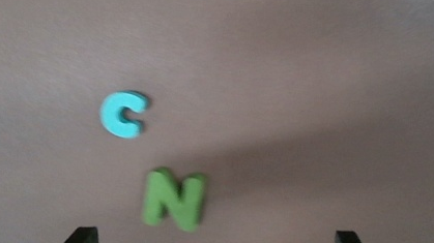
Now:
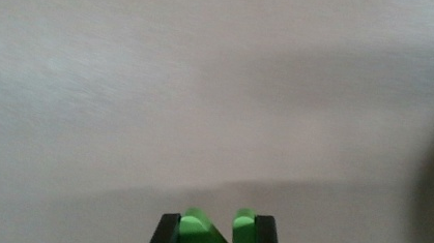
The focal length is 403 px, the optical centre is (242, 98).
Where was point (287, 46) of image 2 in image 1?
out of view
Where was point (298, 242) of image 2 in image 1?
out of view
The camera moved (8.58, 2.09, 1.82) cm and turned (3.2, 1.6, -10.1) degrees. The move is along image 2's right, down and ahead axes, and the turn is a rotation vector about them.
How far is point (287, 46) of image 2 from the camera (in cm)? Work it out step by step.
Same point in image 1: out of view, so can't triangulate
Depth by eye ≈ 20.2 cm
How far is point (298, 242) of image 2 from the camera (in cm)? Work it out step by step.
Same point in image 1: out of view, so can't triangulate
Depth by eye ≈ 20.9 cm
